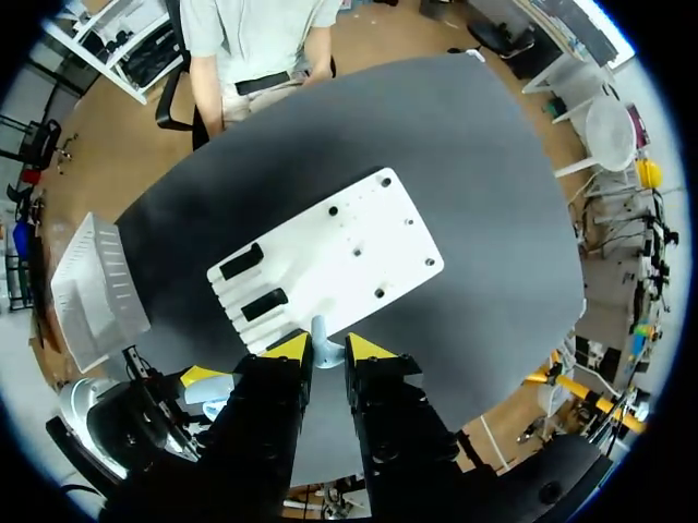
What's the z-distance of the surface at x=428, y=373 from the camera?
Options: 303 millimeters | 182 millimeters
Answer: 303 millimeters
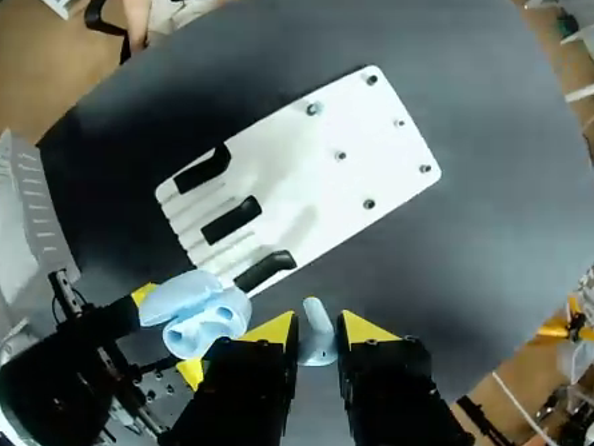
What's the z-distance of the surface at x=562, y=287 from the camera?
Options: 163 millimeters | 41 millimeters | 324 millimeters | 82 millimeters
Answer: 324 millimeters
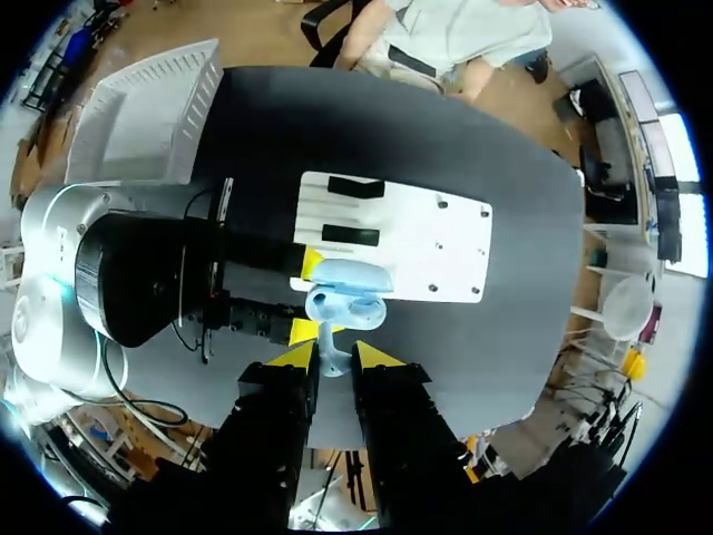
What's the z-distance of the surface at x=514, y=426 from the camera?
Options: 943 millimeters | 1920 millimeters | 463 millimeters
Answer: 943 millimeters
